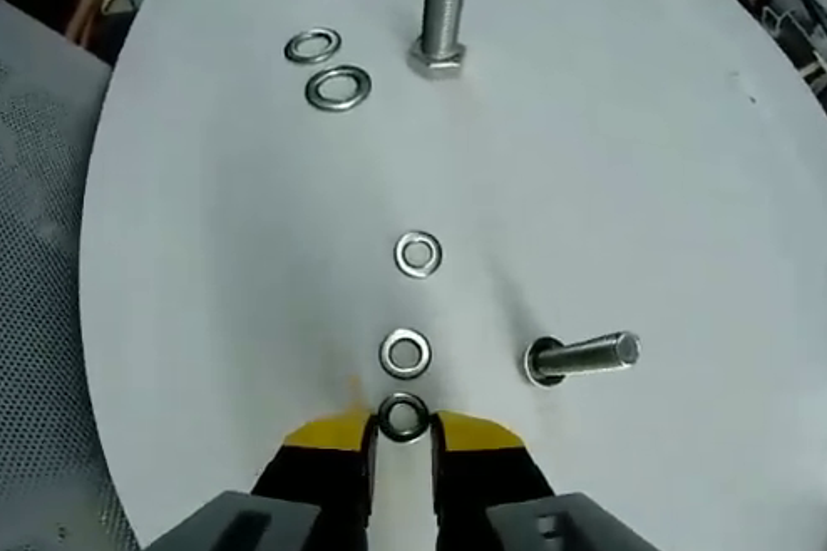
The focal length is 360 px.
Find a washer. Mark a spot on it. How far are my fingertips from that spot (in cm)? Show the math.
Where the fingertips would meet: at (419, 402), depth: about 12.8 cm
Washer: at (404, 335), depth: about 13.4 cm
Forward = object depth - fingertip depth = 13.4 - 12.8 = 0.6 cm
Right of the fingertips: about -0.6 cm
Down from the fingertips: about -2.6 cm
Distance = sqrt(forward^2 + right^2 + down^2) = sqrt(0.6^2 + (-0.6)^2 + (-2.6)^2) = 2.7 cm
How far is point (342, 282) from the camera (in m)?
0.141
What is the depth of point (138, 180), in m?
0.164
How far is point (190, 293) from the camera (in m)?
0.141
